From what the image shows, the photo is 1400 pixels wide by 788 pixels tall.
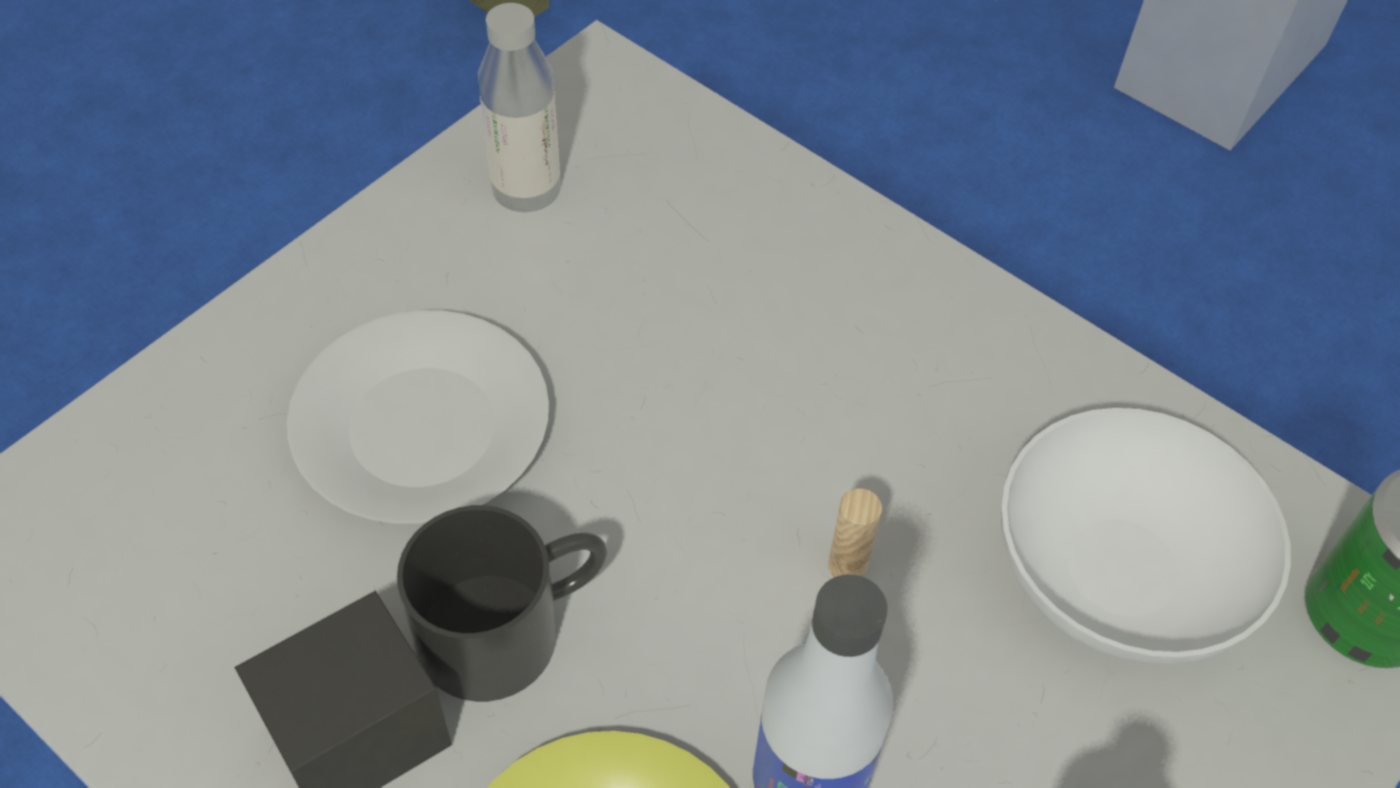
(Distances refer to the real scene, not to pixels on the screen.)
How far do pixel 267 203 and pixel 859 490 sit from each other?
1466 mm

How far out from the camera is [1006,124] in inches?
87.20

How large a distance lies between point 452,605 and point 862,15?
67.13 inches

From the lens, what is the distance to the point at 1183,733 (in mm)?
829

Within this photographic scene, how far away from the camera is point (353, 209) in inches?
40.88

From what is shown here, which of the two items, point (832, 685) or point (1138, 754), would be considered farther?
point (1138, 754)

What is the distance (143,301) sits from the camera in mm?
1974

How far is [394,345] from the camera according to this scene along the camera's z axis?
95.5 centimetres

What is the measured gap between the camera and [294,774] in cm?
72.7

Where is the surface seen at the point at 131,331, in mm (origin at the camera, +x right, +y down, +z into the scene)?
(-748, -82, 1944)

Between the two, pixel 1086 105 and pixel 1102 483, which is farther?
pixel 1086 105

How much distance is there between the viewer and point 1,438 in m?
1.842

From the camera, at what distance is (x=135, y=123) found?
2164 millimetres

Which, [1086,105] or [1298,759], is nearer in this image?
[1298,759]

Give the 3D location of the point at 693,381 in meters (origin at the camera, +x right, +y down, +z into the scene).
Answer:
(-0.004, -0.008, 0.961)

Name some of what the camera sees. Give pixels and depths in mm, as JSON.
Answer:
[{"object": "mug", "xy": [483, 593], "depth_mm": 863}, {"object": "bottle", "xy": [519, 112], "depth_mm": 963}]

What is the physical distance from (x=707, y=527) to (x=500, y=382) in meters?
0.166

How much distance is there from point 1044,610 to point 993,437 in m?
0.151
